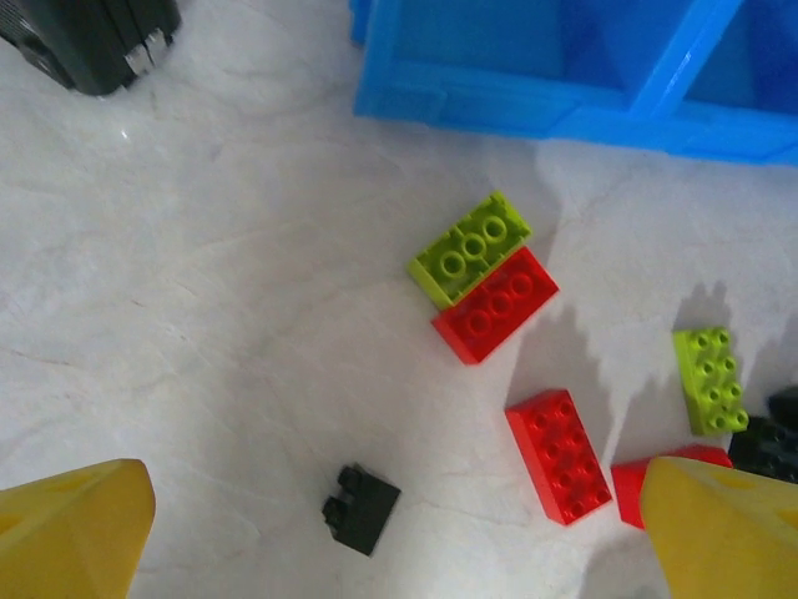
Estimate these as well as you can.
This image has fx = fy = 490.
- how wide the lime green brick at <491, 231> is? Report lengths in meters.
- 0.03 meters.
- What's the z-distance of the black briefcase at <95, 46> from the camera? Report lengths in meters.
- 0.20 meters.
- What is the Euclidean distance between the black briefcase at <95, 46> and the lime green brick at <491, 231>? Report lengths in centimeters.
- 20 centimeters.
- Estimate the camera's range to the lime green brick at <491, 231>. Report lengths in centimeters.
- 27 centimeters.
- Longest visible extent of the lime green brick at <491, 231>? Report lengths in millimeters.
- 67 millimeters.
